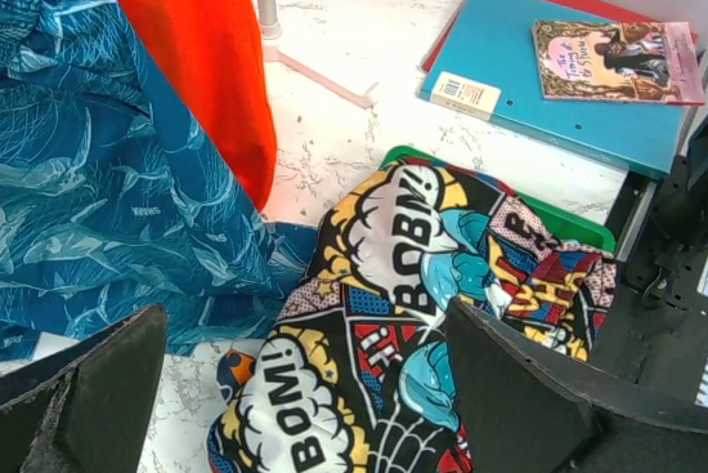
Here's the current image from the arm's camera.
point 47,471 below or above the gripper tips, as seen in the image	Below.
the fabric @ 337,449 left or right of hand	Right.
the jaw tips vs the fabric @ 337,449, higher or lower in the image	Higher.
